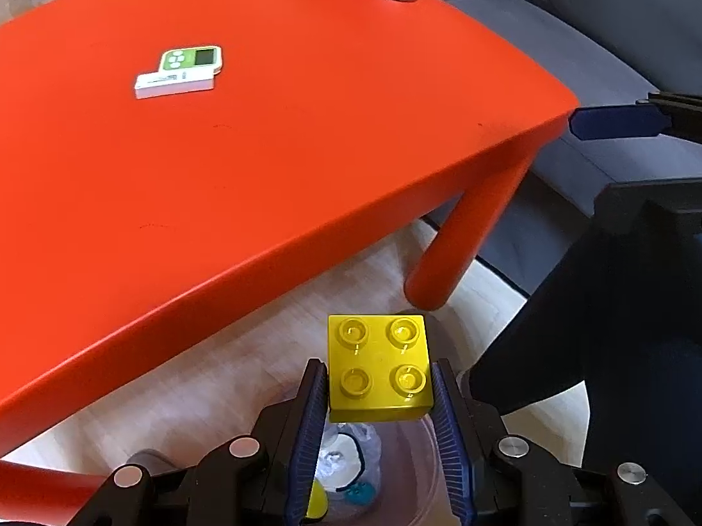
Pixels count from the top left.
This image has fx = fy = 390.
Would a 6 cm slot accommodate the yellow brick at pixel x=380, y=379 widthwise? (yes/no)
=> Yes
